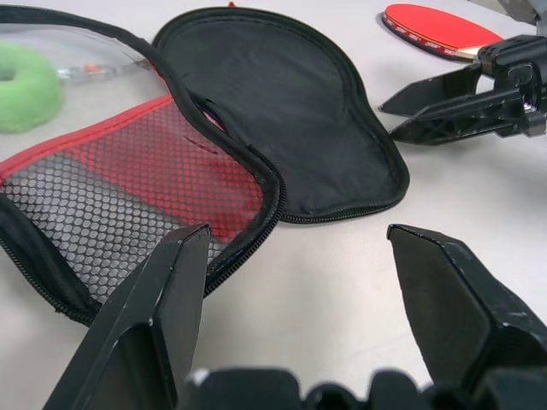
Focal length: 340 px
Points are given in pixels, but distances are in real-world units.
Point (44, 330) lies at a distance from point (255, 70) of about 239 mm.
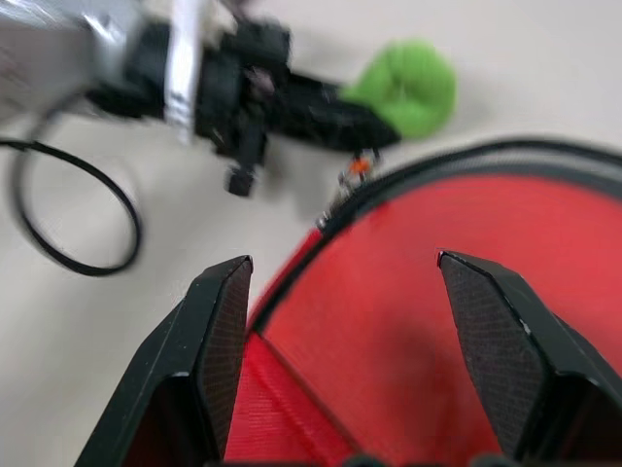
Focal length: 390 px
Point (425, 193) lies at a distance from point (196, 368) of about 155 mm.
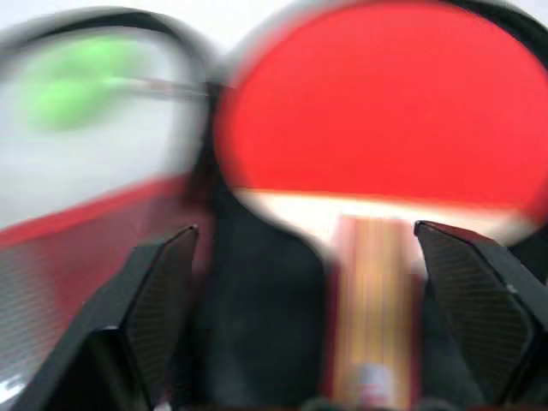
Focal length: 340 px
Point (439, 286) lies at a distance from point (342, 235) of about 63 mm.
